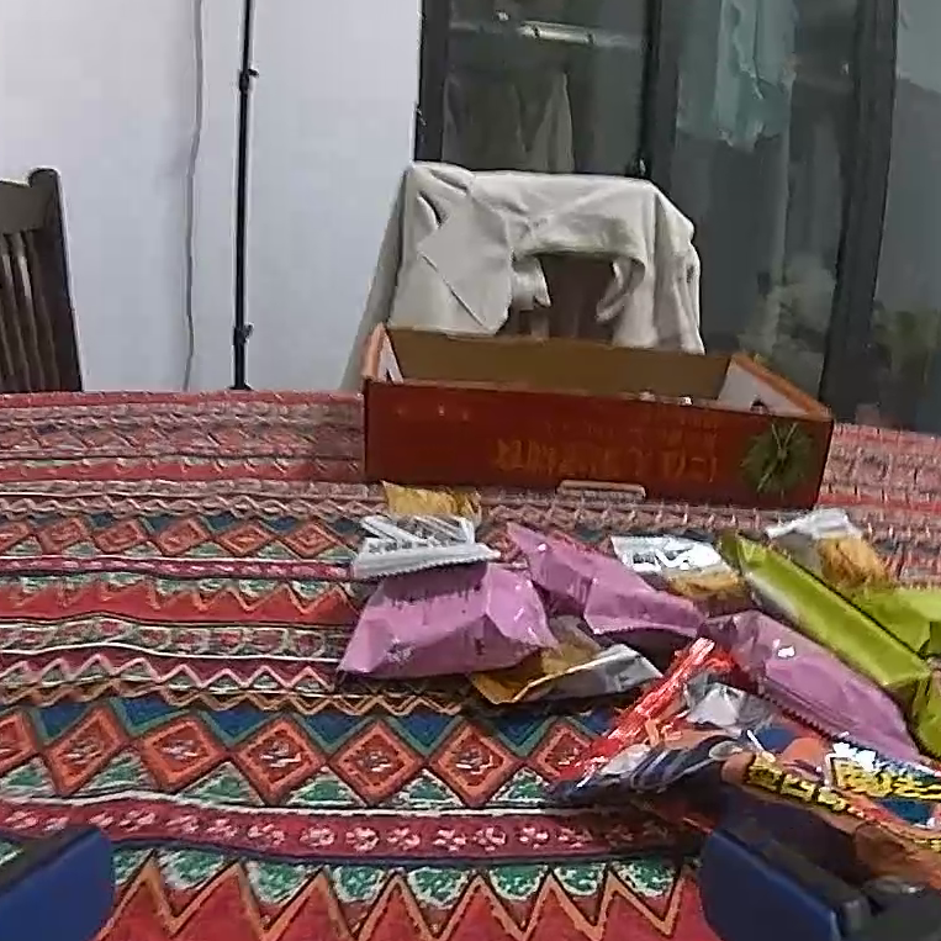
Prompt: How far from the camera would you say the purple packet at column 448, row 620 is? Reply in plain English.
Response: 14.7 in from the camera.

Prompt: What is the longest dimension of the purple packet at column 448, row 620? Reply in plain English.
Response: I'd guess 3.1 in.

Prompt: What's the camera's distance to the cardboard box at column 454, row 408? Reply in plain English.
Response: About 23.1 in from the camera.

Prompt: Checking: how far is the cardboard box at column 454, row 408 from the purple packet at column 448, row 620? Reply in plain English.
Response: approx 9.9 in

